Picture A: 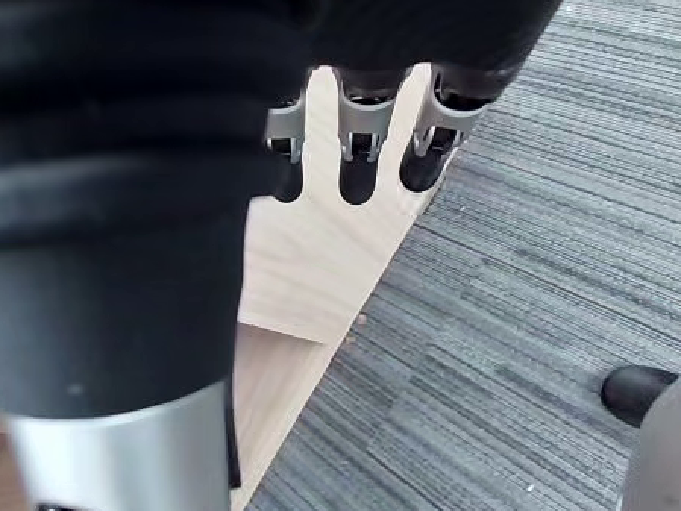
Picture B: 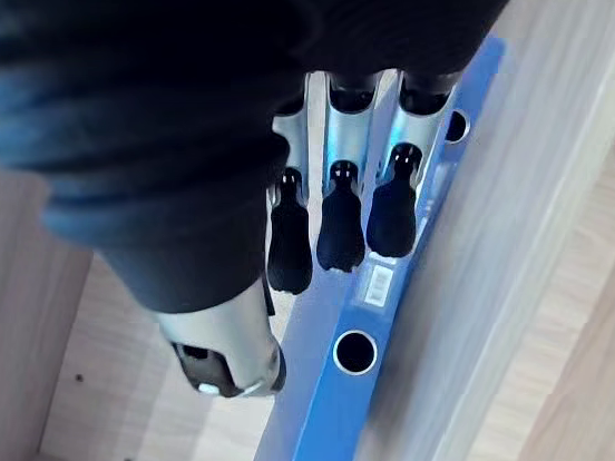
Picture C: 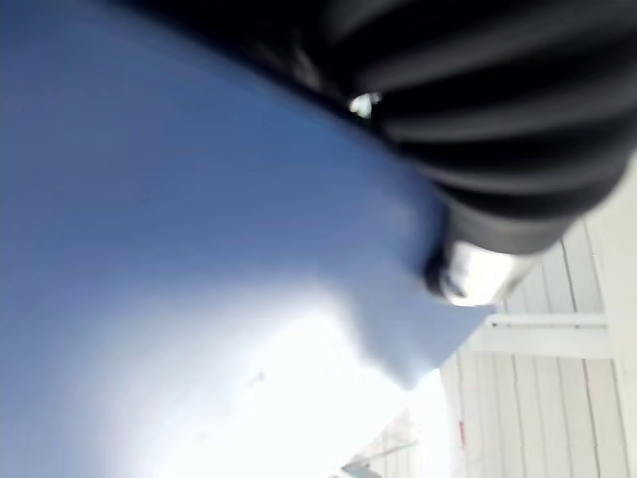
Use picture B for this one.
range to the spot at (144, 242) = 69 millimeters
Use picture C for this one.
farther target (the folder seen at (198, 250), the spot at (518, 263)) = the spot at (518, 263)
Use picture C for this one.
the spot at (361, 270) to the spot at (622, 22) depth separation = 52 millimeters
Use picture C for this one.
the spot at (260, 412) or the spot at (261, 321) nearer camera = the spot at (261, 321)
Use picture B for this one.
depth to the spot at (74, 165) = 54 millimeters
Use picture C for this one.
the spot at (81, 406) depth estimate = 71 millimeters
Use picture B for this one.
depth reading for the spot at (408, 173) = 131 millimeters
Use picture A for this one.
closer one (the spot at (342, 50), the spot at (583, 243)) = the spot at (342, 50)
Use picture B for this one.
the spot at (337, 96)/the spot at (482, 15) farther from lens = the spot at (337, 96)
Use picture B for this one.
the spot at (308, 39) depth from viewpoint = 66 millimeters
